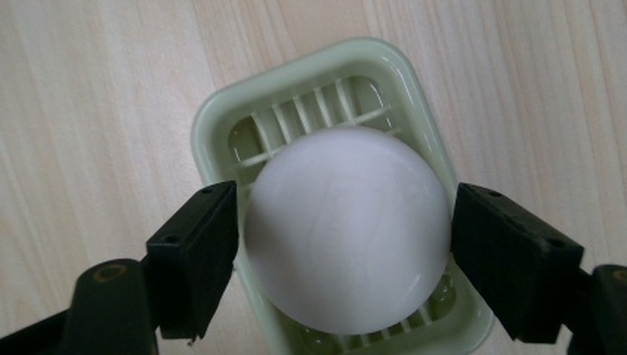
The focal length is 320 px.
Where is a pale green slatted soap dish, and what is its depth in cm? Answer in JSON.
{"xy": [349, 85], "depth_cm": 13.0}
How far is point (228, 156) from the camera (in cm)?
11.9
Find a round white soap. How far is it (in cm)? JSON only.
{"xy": [346, 225], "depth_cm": 9.1}
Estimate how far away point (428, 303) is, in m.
0.130
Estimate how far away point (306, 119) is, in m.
0.128
